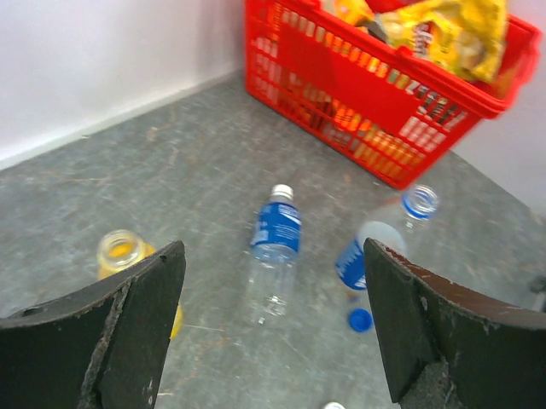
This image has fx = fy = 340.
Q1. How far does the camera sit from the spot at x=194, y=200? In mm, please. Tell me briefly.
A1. The depth of the spot at x=194, y=200 is 526 mm.

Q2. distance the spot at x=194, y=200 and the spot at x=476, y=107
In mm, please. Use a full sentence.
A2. The direct distance between the spot at x=194, y=200 and the spot at x=476, y=107 works out to 415 mm.

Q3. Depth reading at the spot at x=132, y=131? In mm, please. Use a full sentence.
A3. The picture puts the spot at x=132, y=131 at a depth of 580 mm.

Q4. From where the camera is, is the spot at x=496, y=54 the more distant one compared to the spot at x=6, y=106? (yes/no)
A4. Yes

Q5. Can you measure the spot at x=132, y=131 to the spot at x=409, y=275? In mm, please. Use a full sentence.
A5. The Euclidean distance from the spot at x=132, y=131 to the spot at x=409, y=275 measures 581 mm.

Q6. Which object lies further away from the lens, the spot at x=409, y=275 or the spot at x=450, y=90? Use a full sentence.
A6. As for the spot at x=409, y=275 and the spot at x=450, y=90, the farther away is the spot at x=450, y=90.

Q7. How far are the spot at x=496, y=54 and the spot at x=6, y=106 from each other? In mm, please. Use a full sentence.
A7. The straight-line distance between the spot at x=496, y=54 and the spot at x=6, y=106 is 800 mm.

